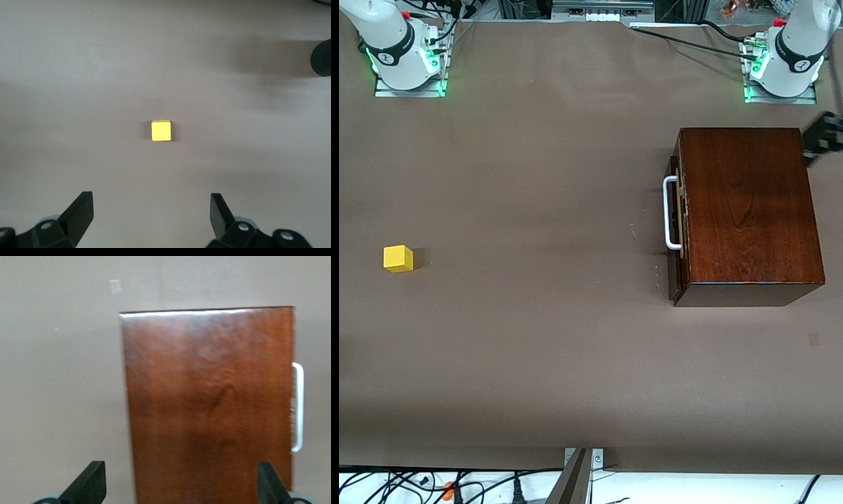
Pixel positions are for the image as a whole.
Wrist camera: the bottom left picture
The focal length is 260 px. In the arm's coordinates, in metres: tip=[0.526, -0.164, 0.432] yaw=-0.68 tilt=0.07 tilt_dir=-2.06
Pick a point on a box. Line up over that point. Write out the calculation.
Box: pixel (209, 413)
Spot straight below the gripper: (189, 387)
Error right in the picture ~ 0.031 m
Error up in the picture ~ -0.041 m
Picture right, in the arm's axes = (cos(yaw), sin(yaw)) = (cos(-0.68), sin(-0.68)) = (0.778, -0.629)
Picture up, in the arm's axes = (-sin(yaw), cos(yaw)) = (0.629, 0.778)
Move = error right * picture right + error up * picture up = 0.031 * (0.778, -0.629) + (-0.041) * (0.629, 0.778) = (-0.002, -0.051) m
New position = tip + move = (0.526, -0.164) + (-0.002, -0.051) = (0.524, -0.215) m
Length of the move = sqrt((-0.002)**2 + (-0.051)**2) = 0.051 m
Lined up already (within 0.02 m)? 0.051 >= 0.02, so no
